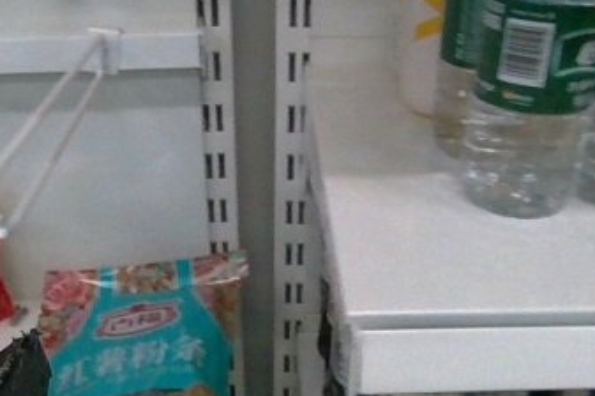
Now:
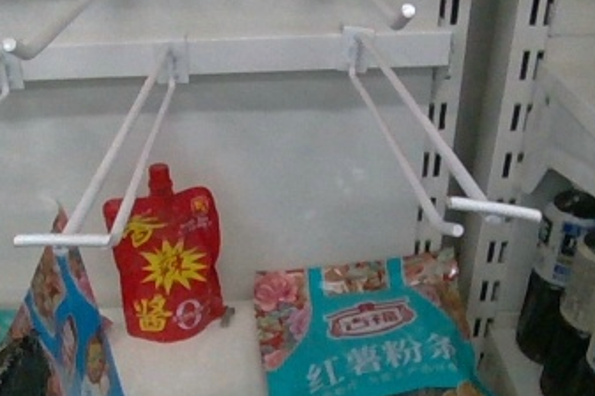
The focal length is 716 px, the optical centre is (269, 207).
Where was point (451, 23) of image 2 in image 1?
[212, 25]
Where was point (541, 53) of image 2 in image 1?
[306, 56]
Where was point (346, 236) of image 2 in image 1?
[139, 237]
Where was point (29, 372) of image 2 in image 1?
on the gripper
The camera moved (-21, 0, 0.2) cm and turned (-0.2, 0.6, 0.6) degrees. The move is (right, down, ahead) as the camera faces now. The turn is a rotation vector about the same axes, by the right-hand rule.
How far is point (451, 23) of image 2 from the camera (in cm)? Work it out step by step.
In image 1: (212, 25)
Lens distortion: small
Without the rotation = (212, 25) rotated by (0.2, -0.6, -0.6) degrees = (202, 23)
Shift in x = 202 − 451 = -249 px
Pixels from centre = 202 − 269 = -67 px
Depth = (focal length × move right − pixels from centre × move ahead) ÷ shift = (716 × (-21) − (-67) × 0.2) ÷ (-249) = (-15036 − (-13.4)) ÷ (-249) = -15022.6 ÷ (-249) = 60.3 cm
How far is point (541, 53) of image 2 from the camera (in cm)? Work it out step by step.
In image 1: (306, 56)
Lens distortion: small
Without the rotation = (306, 56) rotated by (0.2, -0.6, -0.6) degrees = (297, 53)
Shift in x = 297 − 541 = -244 px
Pixels from centre = 297 − 269 = 28 px
Depth = (focal length × move right − pixels from centre × move ahead) ÷ shift = (716 × (-21) − 28 × 0.2) ÷ (-244) = (-15036 − 5.6) ÷ (-244) = -15041.6 ÷ (-244) = 61.6 cm
